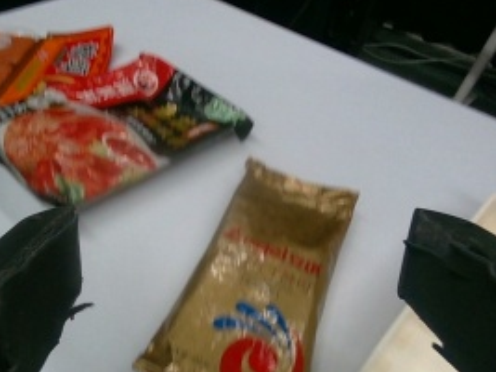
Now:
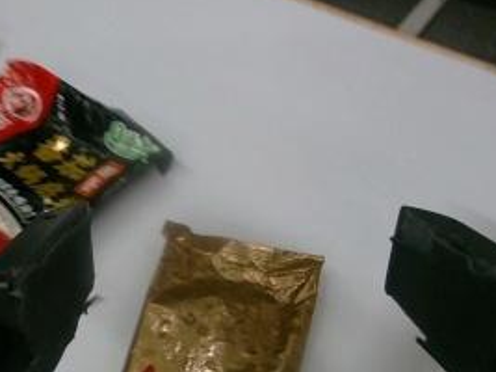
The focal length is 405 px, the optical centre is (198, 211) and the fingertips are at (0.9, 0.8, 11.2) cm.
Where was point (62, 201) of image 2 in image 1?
[173, 139]
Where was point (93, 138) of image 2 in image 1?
[196, 108]
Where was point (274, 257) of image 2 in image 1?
[321, 192]
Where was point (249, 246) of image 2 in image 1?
[305, 183]
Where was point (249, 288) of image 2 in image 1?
[302, 207]
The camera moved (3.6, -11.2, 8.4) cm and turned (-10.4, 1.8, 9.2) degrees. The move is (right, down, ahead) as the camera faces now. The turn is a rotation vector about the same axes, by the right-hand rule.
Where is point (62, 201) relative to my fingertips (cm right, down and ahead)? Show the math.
Match in image 1: (173, 139)
Lens distortion: small
With the camera's turn undone = (173, 139) rotated by (10.4, -1.8, -9.2) degrees = (141, 66)
Parallax in y = 66 - 201 = -135 px
Pixels from centre = 66 - 211 = -145 px
Depth = (focal length * move down - pixels from centre * move ahead) / parallax = (405 * (-11.2) - (-145) * 8.4) / (-135) = (-4536 - (-1218)) / (-135) = -3318 / (-135) = 24.6 cm
Right of the camera = (x - centre x) * depth / focal length = (62 - 198) * 24.6 / 405 = -8.3 cm
Down from the camera = (y - centre y) * depth / focal length = (201 - 211) * 24.6 / 405 = -0.6 cm
Offset = (right, down, depth) - fingertips = (-8.3, -0.6, 24.6) - (0.9, 0.8, 11.2) = (-9.2, -1.4, 13.4) cm
Would closing now pinch that exact spot? no
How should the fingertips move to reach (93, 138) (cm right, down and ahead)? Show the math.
Match in image 1: (196, 108)
Lens distortion: small
With the camera's turn undone = (196, 108) rotated by (10.4, -1.8, -9.2) degrees = (159, 28)
Parallax in y = 28 - 138 = -110 px
Pixels from centre = 28 - 211 = -183 px
Depth = (focal length * move down - pixels from centre * move ahead) / parallax = (405 * (-11.2) - (-183) * 8.4) / (-110) = (-4536 - (-1537.2)) / (-110) = -2998.8 / (-110) = 27.3 cm
Right of the camera = (x - centre x) * depth / focal length = (93 - 198) * 27.3 / 405 = -7.1 cm
Down from the camera = (y - centre y) * depth / focal length = (138 - 211) * 27.3 / 405 = -4.9 cm
Offset = (right, down, depth) - fingertips = (-7.1, -4.9, 27.3) - (0.9, 0.8, 11.2) = (-8.0, -5.7, 16.1) cm
Would closing now pinch that exact spot? no
